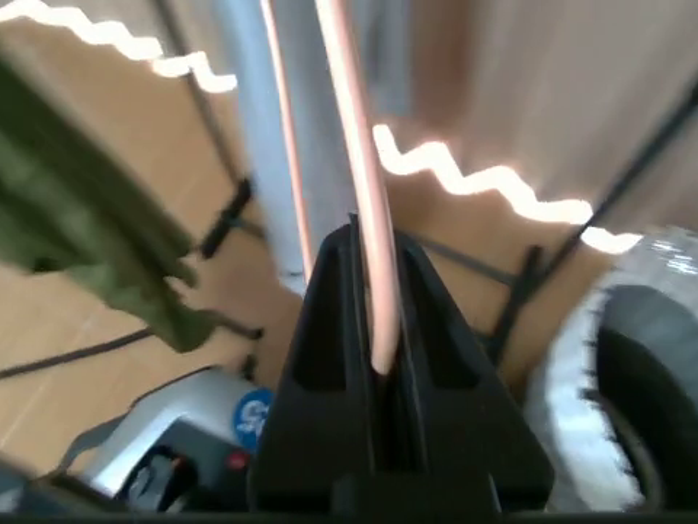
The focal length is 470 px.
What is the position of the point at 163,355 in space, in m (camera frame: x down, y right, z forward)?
(0.223, -0.438, 1.104)

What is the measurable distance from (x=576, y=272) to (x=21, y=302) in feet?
4.474

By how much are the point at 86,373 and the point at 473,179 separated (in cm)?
104.7

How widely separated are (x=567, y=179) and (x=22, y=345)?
1354mm

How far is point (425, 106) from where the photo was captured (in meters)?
1.089

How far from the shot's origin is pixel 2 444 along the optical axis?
3.463 feet

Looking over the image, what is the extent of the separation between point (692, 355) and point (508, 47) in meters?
0.618

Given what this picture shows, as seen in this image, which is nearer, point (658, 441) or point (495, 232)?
point (658, 441)

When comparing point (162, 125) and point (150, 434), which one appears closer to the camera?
point (150, 434)

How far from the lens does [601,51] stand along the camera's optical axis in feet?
2.520

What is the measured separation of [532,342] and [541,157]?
40.5 centimetres

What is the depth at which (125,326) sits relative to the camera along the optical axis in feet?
3.717

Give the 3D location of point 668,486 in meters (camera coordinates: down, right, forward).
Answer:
(0.399, 0.566, 0.842)

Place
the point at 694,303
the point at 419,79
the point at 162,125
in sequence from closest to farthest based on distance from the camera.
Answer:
the point at 694,303 → the point at 419,79 → the point at 162,125

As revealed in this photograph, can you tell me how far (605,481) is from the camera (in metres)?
0.558

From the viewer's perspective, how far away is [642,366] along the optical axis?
89.4 cm

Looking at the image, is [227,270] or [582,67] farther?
[227,270]

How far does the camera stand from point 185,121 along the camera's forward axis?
1.412 meters

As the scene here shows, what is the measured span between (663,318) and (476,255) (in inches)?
15.82

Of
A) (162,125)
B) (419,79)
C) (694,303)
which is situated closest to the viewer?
(694,303)

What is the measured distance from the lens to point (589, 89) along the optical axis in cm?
84.1

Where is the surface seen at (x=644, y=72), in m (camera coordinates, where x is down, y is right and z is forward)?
(-0.304, 0.473, 0.762)

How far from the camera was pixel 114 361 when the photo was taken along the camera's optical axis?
3.617ft
